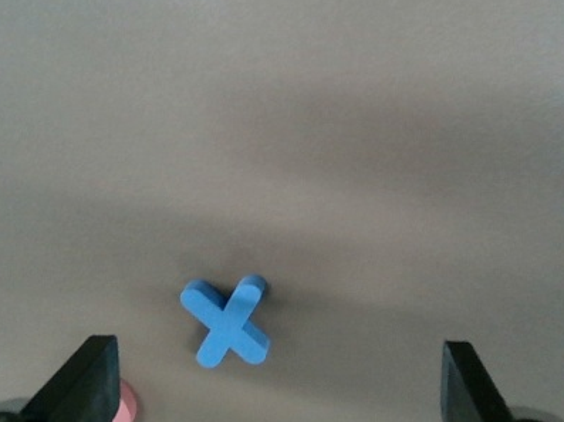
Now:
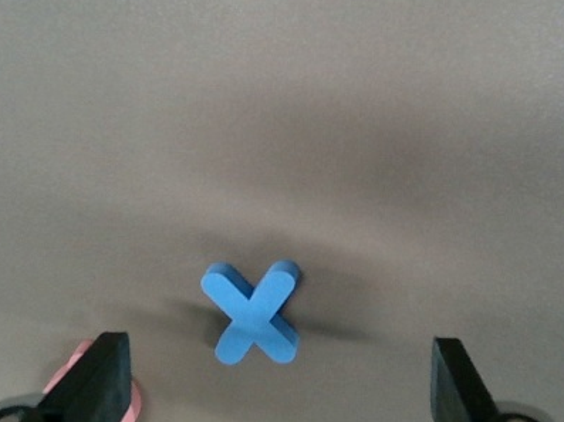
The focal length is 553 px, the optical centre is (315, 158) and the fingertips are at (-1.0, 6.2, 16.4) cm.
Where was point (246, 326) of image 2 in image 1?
[222, 333]
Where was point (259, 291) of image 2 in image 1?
[231, 303]
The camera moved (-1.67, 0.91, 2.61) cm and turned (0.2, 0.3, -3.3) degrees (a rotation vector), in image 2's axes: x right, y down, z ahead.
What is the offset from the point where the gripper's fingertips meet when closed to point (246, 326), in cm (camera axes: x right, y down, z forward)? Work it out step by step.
In image 1: (222, 333)
Lens distortion: small
Corrected for the turn = (222, 333) rotated by (-0.2, -0.3, 3.3) degrees = (209, 330)
Parallax in x = 209 - 246 = -37 px
Pixels from centre = 209 - 315 = -106 px
Depth = (focal length * move right - pixels from centre * move ahead) / parallax = (553 * (-1.67) - (-106) * 2.61) / (-37) = (-923.51 - (-276.66)) / (-37) = -646.85 / (-37) = 17.5 cm
Right of the camera = (x - centre x) * depth / focal length = (246 - 315) * 17.5 / 553 = -2.2 cm
Down from the camera = (y - centre y) * depth / focal length = (326 - 158) * 17.5 / 553 = 5.3 cm
From the fingertips = (right, down, depth) - fingertips = (-2.2, 5.3, 17.5) - (-1.0, 6.2, 16.4) = (-1.2, -0.9, 1.1) cm
Between the fingers? maybe
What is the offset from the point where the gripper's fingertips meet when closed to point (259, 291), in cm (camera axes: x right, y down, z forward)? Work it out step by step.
In image 1: (231, 303)
Lens distortion: small
Corrected for the turn = (231, 303) rotated by (-0.2, -0.3, 3.3) degrees = (220, 300)
Parallax in x = 220 - 259 = -39 px
Pixels from centre = 220 - 315 = -95 px
Depth = (focal length * move right - pixels from centre * move ahead) / parallax = (553 * (-1.67) - (-95) * 2.61) / (-39) = (-923.51 - (-247.95)) / (-39) = -675.56 / (-39) = 17.3 cm
Right of the camera = (x - centre x) * depth / focal length = (259 - 315) * 17.3 / 553 = -1.8 cm
Down from the camera = (y - centre y) * depth / focal length = (291 - 158) * 17.3 / 553 = 4.2 cm
From the fingertips = (right, down, depth) - fingertips = (-1.8, 4.2, 17.3) - (-1.0, 6.2, 16.4) = (-0.8, -2.0, 0.9) cm
Between the fingers? no
